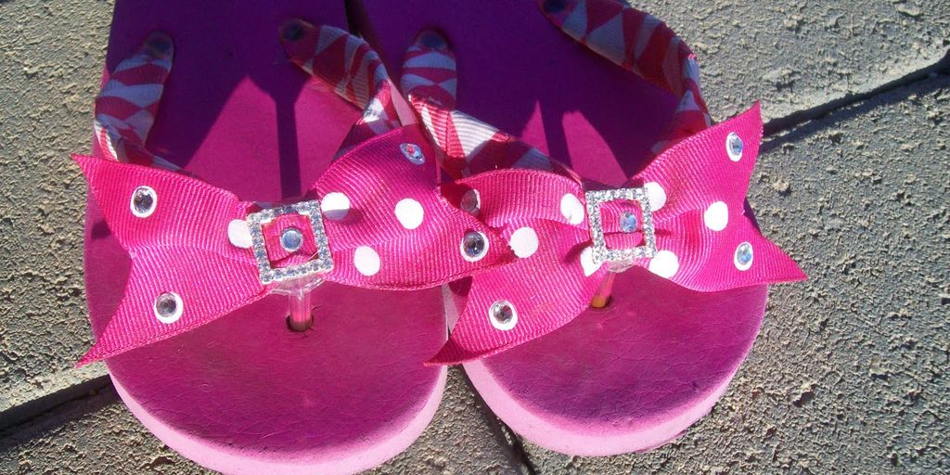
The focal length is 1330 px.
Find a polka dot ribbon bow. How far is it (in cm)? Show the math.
Location: (278, 240)
Opposite edges: (104, 213), (491, 229)
Size in pixels = sqrt((491 - 104)^2 + (229 - 213)^2) = 387 px
Actual size: about 9.7 cm
Distance from the camera = focal length * actual size / size in pixels = 1330 * 9.7 / 387 = 33.3 cm
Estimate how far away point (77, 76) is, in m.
0.441
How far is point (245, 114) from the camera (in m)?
0.387
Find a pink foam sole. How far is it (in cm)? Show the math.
Location: (624, 366)
Opposite edges: (496, 412), (763, 310)
Size in pixels = sqrt((763 - 496)^2 + (412 - 310)^2) = 286 px
Actual size: about 7.6 cm
Distance from the camera = focal length * actual size / size in pixels = 1330 * 7.6 / 286 = 35.3 cm
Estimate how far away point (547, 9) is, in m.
0.413
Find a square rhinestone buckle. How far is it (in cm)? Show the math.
Location: (299, 269)
Opposite edges: (250, 233), (331, 255)
Size in pixels = sqrt((331 - 250)^2 + (255 - 233)^2) = 84 px
Actual size: about 2.0 cm
Distance from the camera = focal length * actual size / size in pixels = 1330 * 2.0 / 84 = 31.7 cm
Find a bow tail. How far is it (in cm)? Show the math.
Location: (174, 297)
Opposite edges: (76, 365), (250, 263)
Size in pixels = sqrt((250 - 76)^2 + (365 - 263)^2) = 202 px
Actual size: about 5.1 cm
Distance from the camera = focal length * actual size / size in pixels = 1330 * 5.1 / 202 = 33.6 cm
